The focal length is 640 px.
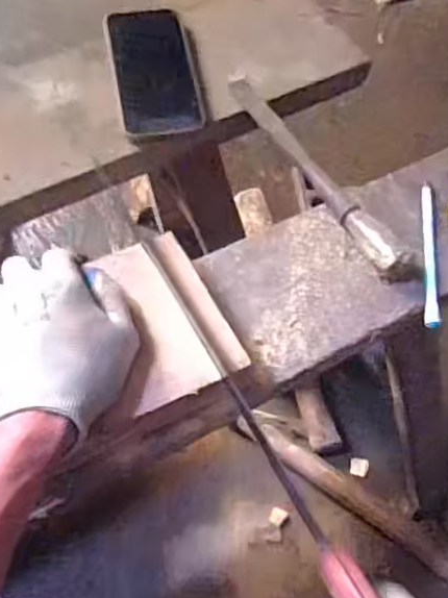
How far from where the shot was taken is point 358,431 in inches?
35.78

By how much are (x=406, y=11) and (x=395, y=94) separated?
0.197 metres

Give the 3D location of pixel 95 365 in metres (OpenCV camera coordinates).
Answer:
(-0.078, 0.042, 0.399)

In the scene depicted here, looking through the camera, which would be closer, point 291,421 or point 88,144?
point 88,144

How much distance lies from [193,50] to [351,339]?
0.344 meters

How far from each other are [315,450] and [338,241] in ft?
1.490

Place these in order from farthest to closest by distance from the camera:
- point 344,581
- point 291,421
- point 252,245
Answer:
point 291,421, point 252,245, point 344,581

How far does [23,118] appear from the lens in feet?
1.997

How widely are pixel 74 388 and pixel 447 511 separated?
660 millimetres

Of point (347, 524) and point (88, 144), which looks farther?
point (347, 524)

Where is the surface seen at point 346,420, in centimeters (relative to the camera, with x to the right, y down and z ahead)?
(18.2, 18.1, 91.6)

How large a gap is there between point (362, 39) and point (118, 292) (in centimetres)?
113.7

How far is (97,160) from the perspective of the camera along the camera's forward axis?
57.9 centimetres

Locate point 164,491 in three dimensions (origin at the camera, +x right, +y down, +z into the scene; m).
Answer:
(-0.083, 0.272, 0.883)

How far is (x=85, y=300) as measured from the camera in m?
0.429

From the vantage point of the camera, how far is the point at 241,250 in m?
0.543

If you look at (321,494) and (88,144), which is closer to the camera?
(88,144)

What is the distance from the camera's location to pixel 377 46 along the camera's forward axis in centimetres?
138.2

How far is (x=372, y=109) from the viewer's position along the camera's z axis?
1.389m

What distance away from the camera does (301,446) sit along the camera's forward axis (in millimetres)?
917

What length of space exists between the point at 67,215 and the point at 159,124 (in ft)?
1.943

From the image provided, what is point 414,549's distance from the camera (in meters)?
0.828

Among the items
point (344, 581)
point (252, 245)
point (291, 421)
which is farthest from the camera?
point (291, 421)
